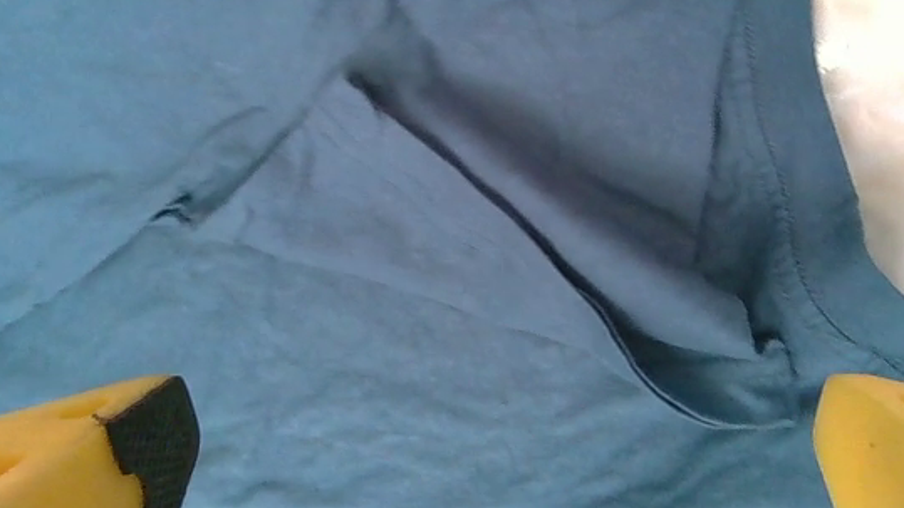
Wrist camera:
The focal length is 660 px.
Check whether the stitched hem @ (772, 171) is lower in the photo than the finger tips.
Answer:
no
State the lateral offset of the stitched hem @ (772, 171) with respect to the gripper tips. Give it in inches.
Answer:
right 3.1
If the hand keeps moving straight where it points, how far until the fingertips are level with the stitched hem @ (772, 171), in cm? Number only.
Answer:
10.4
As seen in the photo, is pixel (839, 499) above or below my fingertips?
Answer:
below
